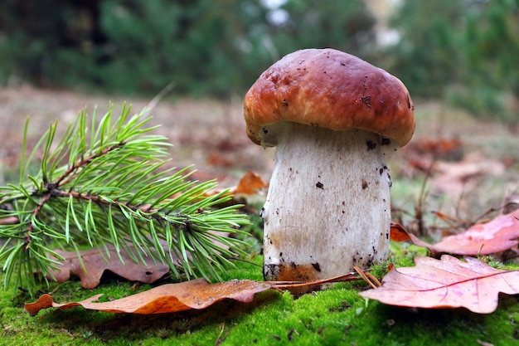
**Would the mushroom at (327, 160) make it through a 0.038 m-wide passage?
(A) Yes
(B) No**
B

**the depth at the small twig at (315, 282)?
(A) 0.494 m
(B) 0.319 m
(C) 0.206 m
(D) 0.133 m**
B

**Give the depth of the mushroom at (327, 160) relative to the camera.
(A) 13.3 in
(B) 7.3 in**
A

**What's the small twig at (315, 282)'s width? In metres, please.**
0.002 m

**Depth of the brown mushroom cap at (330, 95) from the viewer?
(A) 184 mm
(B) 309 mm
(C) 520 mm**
B

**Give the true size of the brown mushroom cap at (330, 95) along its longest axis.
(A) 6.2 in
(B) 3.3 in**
B

